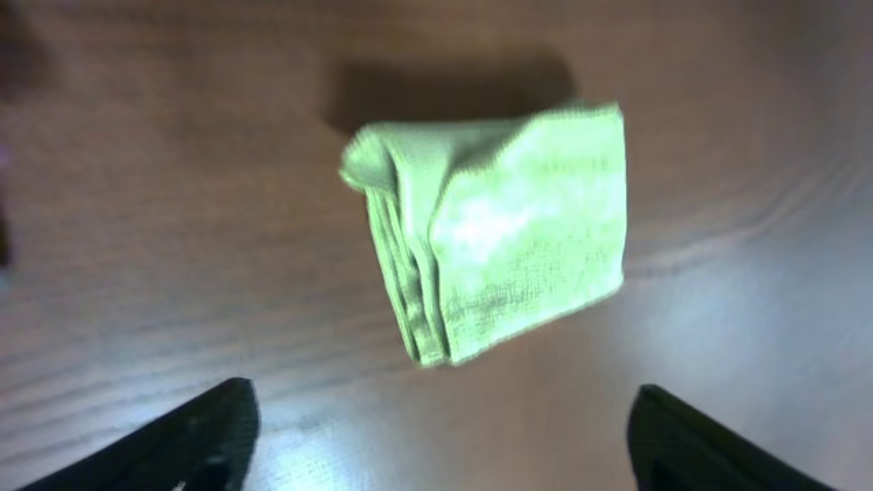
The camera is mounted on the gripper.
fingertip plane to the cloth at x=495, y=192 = 12.8 cm
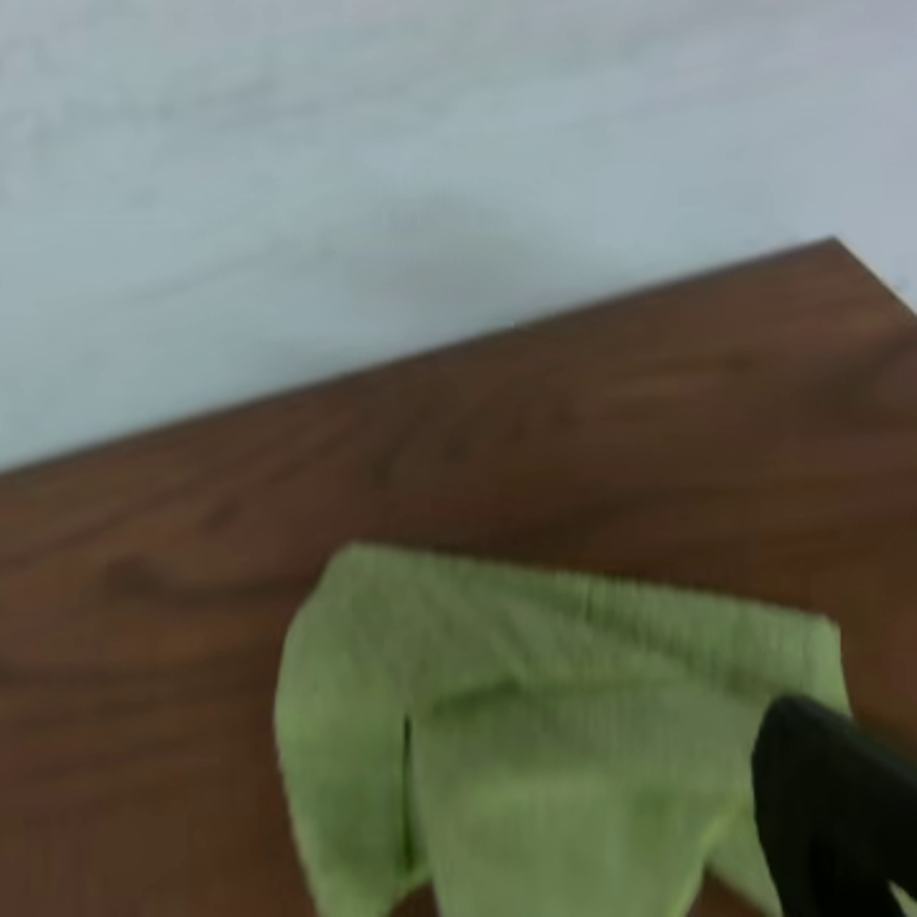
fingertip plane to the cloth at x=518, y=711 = 12.5 cm
